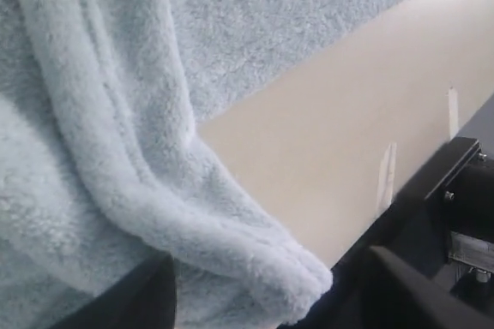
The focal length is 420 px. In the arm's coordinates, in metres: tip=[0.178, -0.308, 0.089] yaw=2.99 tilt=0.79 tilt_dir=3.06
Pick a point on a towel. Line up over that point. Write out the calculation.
Towel: pixel (98, 171)
Going straight down, the gripper lands at: (176, 244)
Error right in the picture ≈ -0.012 m
Error up in the picture ≈ 0.023 m
Picture right, in the arm's axes = (cos(yaw), sin(yaw)) = (cos(2.99), sin(2.99)) = (-0.989, 0.151)
Picture up, in the arm's axes = (-sin(yaw), cos(yaw)) = (-0.151, -0.989)
Move = error right * picture right + error up * picture up = -0.012 * (-0.989, 0.151) + 0.023 * (-0.151, -0.989) = (0.008, -0.025) m
New position = tip + move = (0.178, -0.308) + (0.008, -0.025) = (0.186, -0.333) m
Length of the move = sqrt(0.008^2 + (-0.025)^2) = 0.026 m
Lined up before moving (within 0.02 m)? 0.026 >= 0.02, so no
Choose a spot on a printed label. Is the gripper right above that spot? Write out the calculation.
Printed label: pixel (484, 254)
Going straight down, the gripper lands at: (176, 244)
Error right in the picture ≈ 0.305 m
Error up in the picture ≈ -0.106 m
Picture right, in the arm's axes = (cos(yaw), sin(yaw)) = (cos(2.99), sin(2.99)) = (-0.989, 0.151)
Picture up, in the arm's axes = (-sin(yaw), cos(yaw)) = (-0.151, -0.989)
Move = error right * picture right + error up * picture up = 0.305 * (-0.989, 0.151) + (-0.106) * (-0.151, -0.989) = (-0.286, 0.151) m
New position = tip + move = (0.178, -0.308) + (-0.286, 0.151) = (-0.108, -0.157) m
Length of the move = sqrt((-0.286)^2 + 0.151^2) = 0.323 m
Lined up (within 0.02 m)? 0.323 >= 0.02, so no
